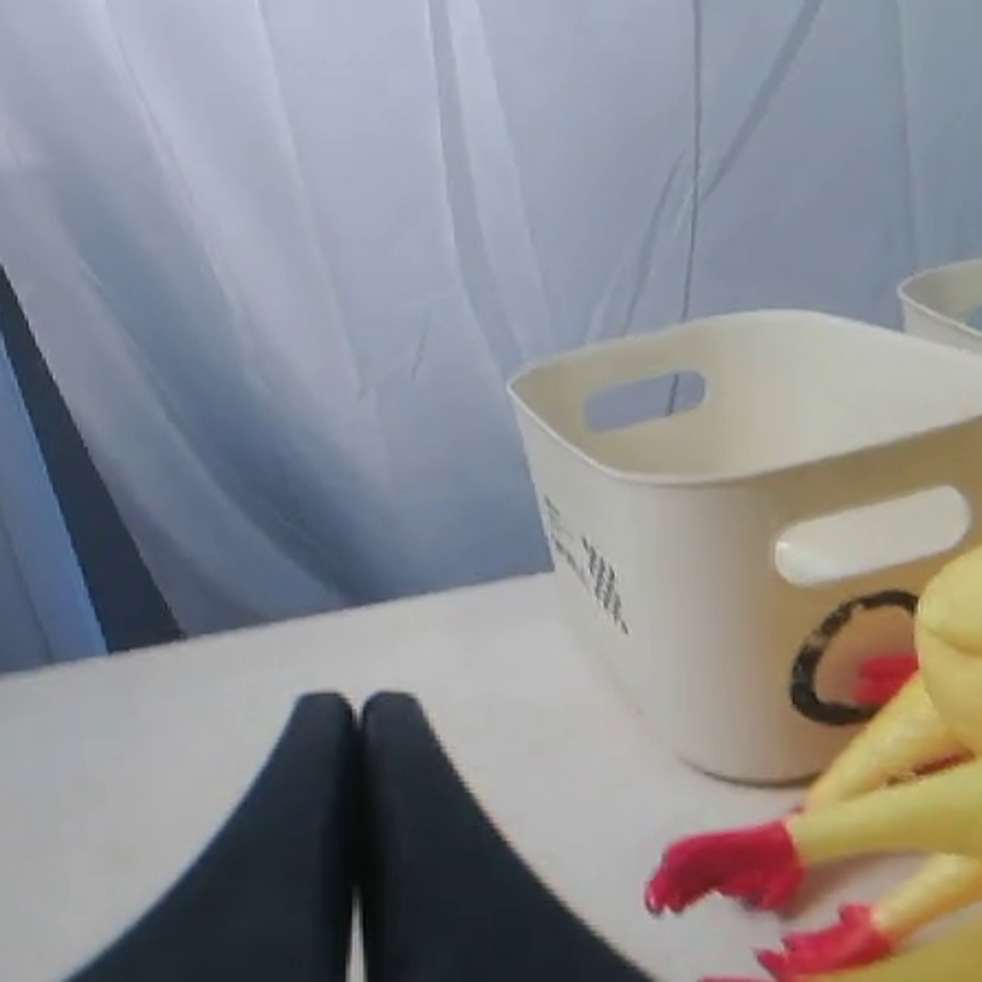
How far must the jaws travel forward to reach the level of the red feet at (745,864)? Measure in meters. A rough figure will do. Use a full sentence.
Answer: In the pointing direction, the distance still to close between the jaws and the red feet at (745,864) is 0.15 m.
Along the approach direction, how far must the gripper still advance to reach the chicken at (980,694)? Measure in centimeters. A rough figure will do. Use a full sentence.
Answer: Looking down the gripper's axis, the fingertips are behind the chicken at (980,694) by 20 cm.
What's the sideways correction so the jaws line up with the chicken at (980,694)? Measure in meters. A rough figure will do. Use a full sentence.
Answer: Lining my fingers up with the chicken at (980,694) takes a sideways move of 0.20 m to the right.
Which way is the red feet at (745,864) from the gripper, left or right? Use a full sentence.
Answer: Horizontally, the red feet at (745,864) is offset from the gripper to the right.
